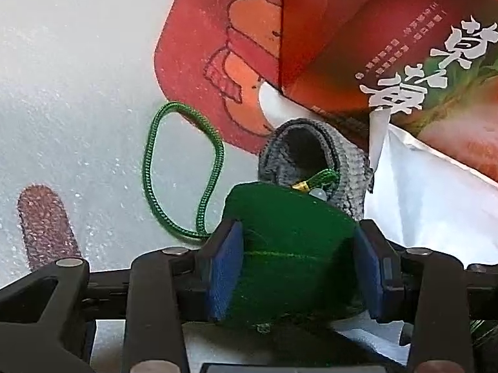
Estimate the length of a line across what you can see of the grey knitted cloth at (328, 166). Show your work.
True size ≈ 5.3 cm
Endpoints: (267, 141), (367, 182)
Size in pixels = √((367 - 267)² + (182 - 141)²) = 108 px
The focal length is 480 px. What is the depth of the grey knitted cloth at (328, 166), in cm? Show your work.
Distance = focal length × true size / size in pixels = 480 × 5.3 / 108 = 23.6 cm
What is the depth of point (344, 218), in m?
0.153
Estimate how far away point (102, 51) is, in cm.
21.9
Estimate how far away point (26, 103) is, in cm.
17.7
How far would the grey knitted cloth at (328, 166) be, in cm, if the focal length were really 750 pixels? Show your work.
Distance = focal length × true size / size in pixels = 750 × 5.3 / 108 = 36.8 cm
